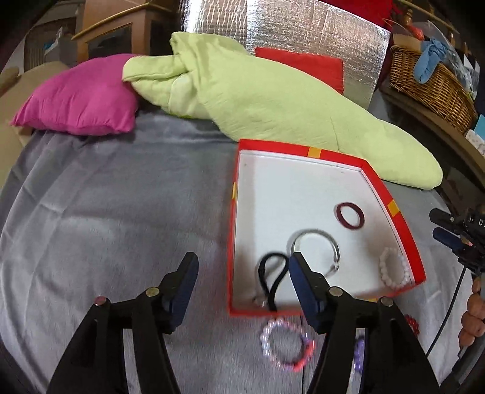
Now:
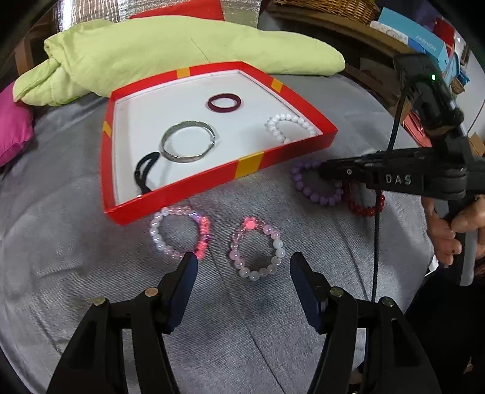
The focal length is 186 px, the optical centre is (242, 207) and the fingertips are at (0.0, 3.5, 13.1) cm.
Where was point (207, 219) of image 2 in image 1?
[313, 343]
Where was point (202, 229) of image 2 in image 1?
[307, 351]
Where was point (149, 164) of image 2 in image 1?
[282, 273]
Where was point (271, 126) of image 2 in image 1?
[382, 261]
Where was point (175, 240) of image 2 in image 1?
[278, 349]
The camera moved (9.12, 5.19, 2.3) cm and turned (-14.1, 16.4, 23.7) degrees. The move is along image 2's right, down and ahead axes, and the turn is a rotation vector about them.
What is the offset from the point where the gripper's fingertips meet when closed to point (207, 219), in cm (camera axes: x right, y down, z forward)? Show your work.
Match in image 1: (313, 343)
Lens distortion: too large to triangulate
Estimated depth ≈ 14.8 cm
Right of the camera = (x − centre x) × depth ÷ focal length = (207 − 242) × 14.8 ÷ 186 = -2.8 cm
Down from the camera = (y − centre y) × depth ÷ focal length = (219 − 207) × 14.8 ÷ 186 = 1.0 cm
From the fingertips = (right, down, depth) − fingertips = (-2.8, 1.0, 14.8) − (0.0, 3.5, 13.1) = (-2.8, -2.5, 1.7) cm
Would closing now pinch that exact spot? no
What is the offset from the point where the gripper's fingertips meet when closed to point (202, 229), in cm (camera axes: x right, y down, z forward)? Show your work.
Match in image 1: (307, 351)
Lens distortion: too large to triangulate
Estimated depth ≈ 14.3 cm
Right of the camera = (x − centre x) × depth ÷ focal length = (202 − 242) × 14.3 ÷ 186 = -3.1 cm
Down from the camera = (y − centre y) × depth ÷ focal length = (229 − 207) × 14.3 ÷ 186 = 1.7 cm
From the fingertips = (right, down, depth) − fingertips = (-3.1, 1.7, 14.3) − (0.0, 3.5, 13.1) = (-3.1, -1.8, 1.2) cm
Would closing now pinch that exact spot? no
